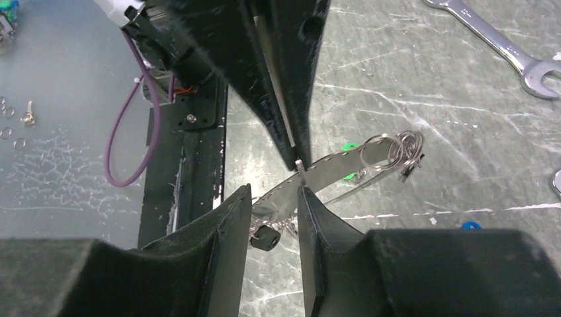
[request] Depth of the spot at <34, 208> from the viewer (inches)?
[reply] 17.5 inches.
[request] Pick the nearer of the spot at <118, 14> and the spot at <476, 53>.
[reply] The spot at <118, 14>.
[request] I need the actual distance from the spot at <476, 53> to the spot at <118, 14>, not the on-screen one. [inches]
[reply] 17.2 inches.
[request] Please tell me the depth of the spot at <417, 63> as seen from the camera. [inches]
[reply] 15.2 inches.
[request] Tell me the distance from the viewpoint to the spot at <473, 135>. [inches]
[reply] 13.5 inches.
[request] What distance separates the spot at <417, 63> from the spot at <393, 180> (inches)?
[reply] 6.6 inches.
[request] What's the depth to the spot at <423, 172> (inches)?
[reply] 13.4 inches.
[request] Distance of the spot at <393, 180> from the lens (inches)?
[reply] 13.7 inches.
